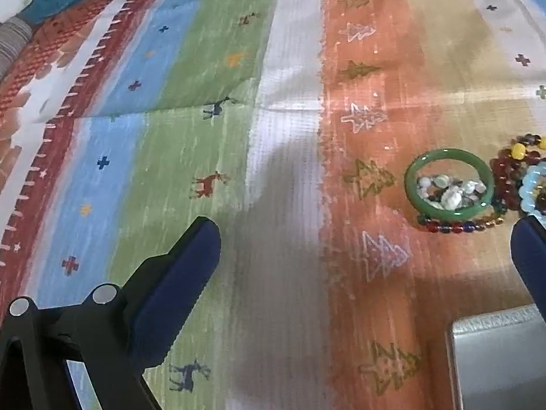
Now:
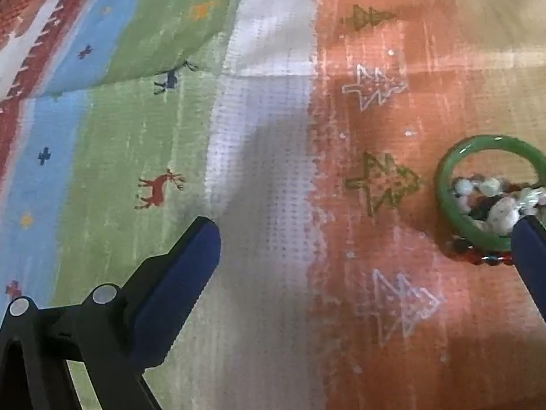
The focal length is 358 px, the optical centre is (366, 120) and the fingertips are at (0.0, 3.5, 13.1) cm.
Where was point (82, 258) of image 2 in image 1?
[141, 236]
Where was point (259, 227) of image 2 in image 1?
[285, 206]
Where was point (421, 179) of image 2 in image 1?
[395, 177]
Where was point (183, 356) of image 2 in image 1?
[225, 295]
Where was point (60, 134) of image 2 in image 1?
[118, 146]
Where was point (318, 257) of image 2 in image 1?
[326, 223]
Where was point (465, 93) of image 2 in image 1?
[427, 122]
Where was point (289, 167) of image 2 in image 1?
[305, 168]
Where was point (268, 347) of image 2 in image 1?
[289, 282]
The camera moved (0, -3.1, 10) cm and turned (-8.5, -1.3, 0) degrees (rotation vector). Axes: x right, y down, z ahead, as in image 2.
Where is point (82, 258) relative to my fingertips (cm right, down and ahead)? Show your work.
In image 1: (141, 236)
Lens distortion: too large to triangulate
Depth by eye ~ 16.3 cm
Right of the camera ~ -18.1 cm
Down from the camera ~ 8.8 cm
Offset = (right, down, depth) - fingertips = (-18.1, 8.8, 16.3) - (0.0, 3.5, 13.1) = (-18.1, 5.3, 3.2) cm
Between the fingers? no
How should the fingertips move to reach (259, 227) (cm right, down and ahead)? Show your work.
In image 1: (285, 206)
Lens distortion: small
Without the rotation = (285, 206) rotated by (8.5, 1.3, 0) degrees = (295, 151)
Disparity in y = 151 - 227 = -76 px
Pixels from centre = 151 - 120 = 31 px
Depth = (focal length * move down - pixels from centre * move ahead) / disparity = (358 * (-3.1) - 31 * 10) / (-76) = (-1109.8 - 310) / (-76) = -1419.8 / (-76) = 18.7 cm
Right of the camera ~ -5.9 cm
Down from the camera ~ 5.9 cm
Offset = (right, down, depth) - fingertips = (-5.9, 5.9, 18.7) - (0.0, 3.5, 13.1) = (-5.9, 2.4, 5.6) cm
Between the fingers? no
